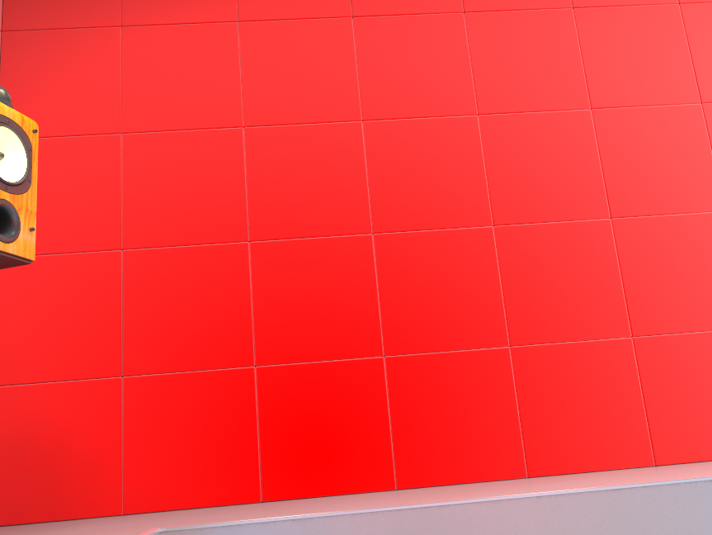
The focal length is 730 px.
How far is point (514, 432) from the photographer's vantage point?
281 centimetres

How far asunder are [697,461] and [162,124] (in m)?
2.52

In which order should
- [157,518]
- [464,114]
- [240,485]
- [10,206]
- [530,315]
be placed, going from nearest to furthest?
1. [10,206]
2. [157,518]
3. [240,485]
4. [530,315]
5. [464,114]

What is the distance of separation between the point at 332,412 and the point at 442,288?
66 cm

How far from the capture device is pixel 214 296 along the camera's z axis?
2873mm

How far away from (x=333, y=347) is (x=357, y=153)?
82 cm

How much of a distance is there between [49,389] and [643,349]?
2307 millimetres

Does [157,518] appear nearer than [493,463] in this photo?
Yes

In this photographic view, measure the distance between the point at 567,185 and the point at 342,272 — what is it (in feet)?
3.35

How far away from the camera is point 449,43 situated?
3.21m

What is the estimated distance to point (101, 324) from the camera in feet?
9.26

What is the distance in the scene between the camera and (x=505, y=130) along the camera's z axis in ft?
10.2

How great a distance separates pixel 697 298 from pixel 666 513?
49.7 inches

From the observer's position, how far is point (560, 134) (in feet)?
10.3

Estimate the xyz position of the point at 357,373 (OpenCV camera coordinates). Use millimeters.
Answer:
(6, 409, 2828)

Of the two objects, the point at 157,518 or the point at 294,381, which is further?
the point at 294,381

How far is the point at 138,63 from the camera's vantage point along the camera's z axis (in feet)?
10.2

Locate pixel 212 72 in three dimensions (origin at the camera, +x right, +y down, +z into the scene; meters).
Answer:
(-0.61, -0.83, 3.11)

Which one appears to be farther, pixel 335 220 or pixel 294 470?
pixel 335 220

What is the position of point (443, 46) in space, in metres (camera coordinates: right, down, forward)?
(0.38, -0.97, 3.21)

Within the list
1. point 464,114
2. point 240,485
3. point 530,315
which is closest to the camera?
point 240,485

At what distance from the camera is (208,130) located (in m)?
3.05

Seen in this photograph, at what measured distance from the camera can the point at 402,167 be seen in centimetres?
305
